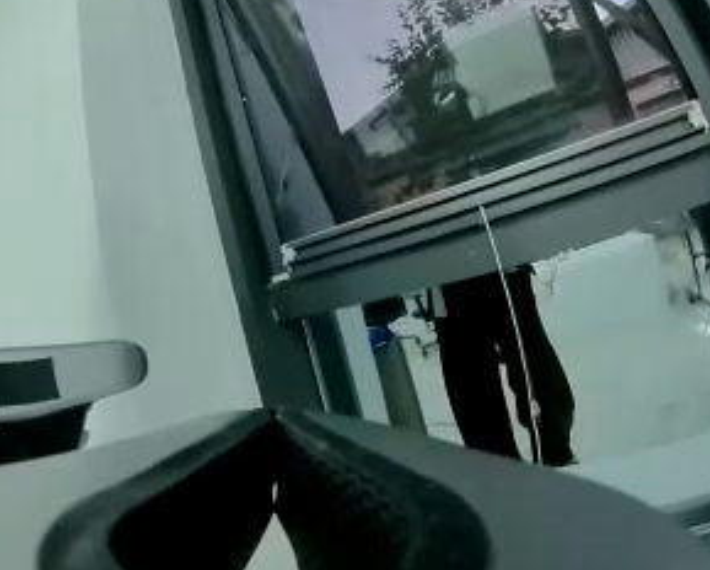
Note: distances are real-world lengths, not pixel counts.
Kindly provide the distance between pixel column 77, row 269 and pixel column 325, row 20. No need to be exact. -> 58cm
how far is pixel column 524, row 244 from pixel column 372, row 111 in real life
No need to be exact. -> 30cm
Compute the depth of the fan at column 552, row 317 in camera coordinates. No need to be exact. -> I'd need a view that shows the fan, and this one doesn't.
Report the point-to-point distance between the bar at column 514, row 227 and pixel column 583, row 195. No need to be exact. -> 10cm
